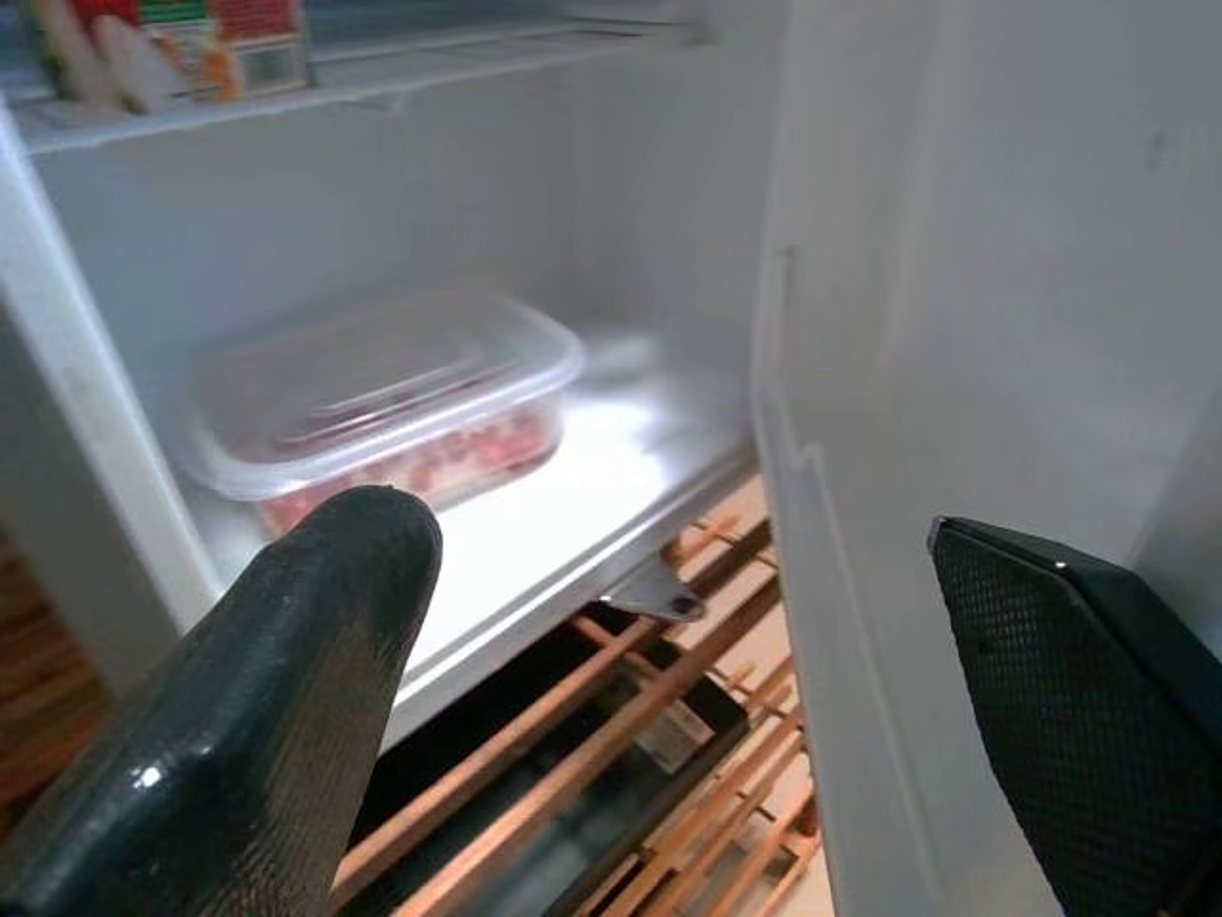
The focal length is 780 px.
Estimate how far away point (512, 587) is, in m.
0.347
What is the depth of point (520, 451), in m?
0.398
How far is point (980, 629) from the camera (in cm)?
9.0
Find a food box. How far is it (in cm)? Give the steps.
Position in the image: (430, 396)
Edges: (172, 440), (571, 379)
Apparent span = √((571 - 172)² + (440 - 379)²) = 404 px
Actual span ≈ 17.9 cm
Distance = focal length × actual span / apparent span = 780 × 17.9 / 404 = 34.6 cm
